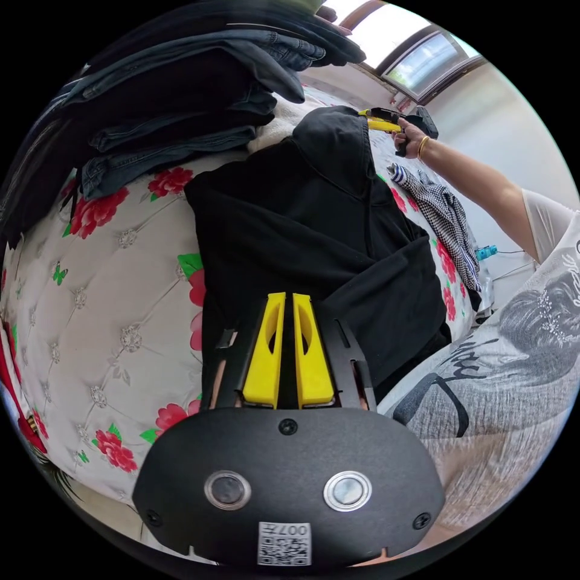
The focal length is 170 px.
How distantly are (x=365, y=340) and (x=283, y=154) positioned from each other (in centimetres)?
36.3

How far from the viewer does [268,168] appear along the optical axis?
0.814 feet

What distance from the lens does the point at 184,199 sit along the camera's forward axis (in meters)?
0.235

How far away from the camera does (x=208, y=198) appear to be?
21.0 centimetres

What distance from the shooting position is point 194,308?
0.693 feet

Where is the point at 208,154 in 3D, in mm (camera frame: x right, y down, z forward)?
(-182, -303, 266)

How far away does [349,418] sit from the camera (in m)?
0.048

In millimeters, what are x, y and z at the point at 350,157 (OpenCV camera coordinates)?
(121, -288, 277)

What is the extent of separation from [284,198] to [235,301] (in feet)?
0.609

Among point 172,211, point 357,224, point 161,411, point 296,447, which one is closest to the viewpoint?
point 296,447

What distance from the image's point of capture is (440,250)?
0.579m

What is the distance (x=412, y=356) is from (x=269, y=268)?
334 millimetres

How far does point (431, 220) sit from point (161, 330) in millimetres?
993

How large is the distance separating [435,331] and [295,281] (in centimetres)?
36.6

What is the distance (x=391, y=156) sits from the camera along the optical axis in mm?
671

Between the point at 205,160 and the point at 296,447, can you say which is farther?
the point at 205,160

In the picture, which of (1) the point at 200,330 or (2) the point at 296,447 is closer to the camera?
(2) the point at 296,447

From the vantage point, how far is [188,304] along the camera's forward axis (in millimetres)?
209

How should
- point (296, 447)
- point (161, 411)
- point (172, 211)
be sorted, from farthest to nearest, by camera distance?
point (172, 211)
point (161, 411)
point (296, 447)

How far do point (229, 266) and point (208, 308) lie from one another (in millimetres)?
63

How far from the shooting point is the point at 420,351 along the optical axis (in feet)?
1.045

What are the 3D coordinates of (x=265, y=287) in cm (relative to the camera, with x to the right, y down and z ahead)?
(-3.7, -1.0, 23.0)

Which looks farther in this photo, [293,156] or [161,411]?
[293,156]
